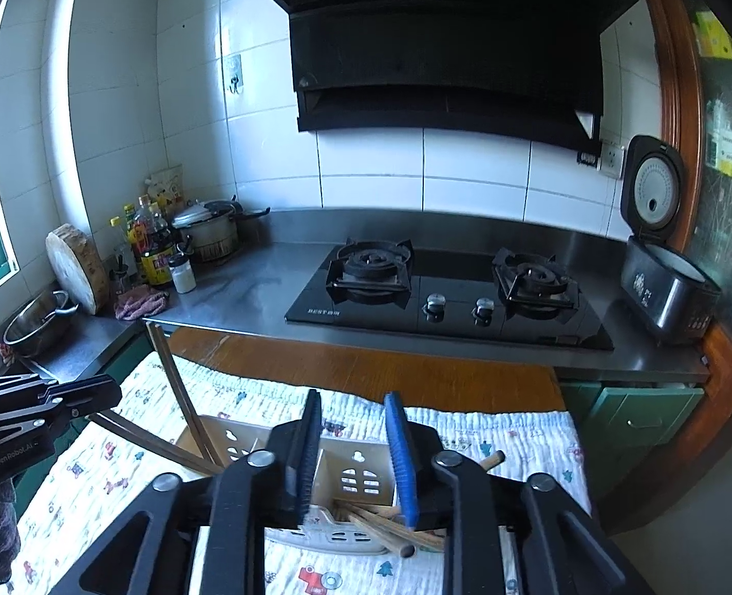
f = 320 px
Pixel (x=186, y=163) closer than pixel (x=197, y=219)? Reply YES or NO. -> NO
Given pixel (x=557, y=214) and pixel (x=295, y=466), return the one farther from the camera. -> pixel (x=557, y=214)
Based on this photo, what's the distance between pixel (x=186, y=163) and pixel (x=295, y=466)? -> 1302 millimetres
Depth reading at pixel (x=373, y=285)? -> 760 millimetres
What's the z-distance of pixel (x=378, y=369) from the camera? -> 517 millimetres
Find out if pixel (x=222, y=260) is farther than 2000 millimetres from the camera
Reply YES or NO. -> NO
how far pixel (x=197, y=219) from pixel (x=222, y=260) -> 170 millimetres
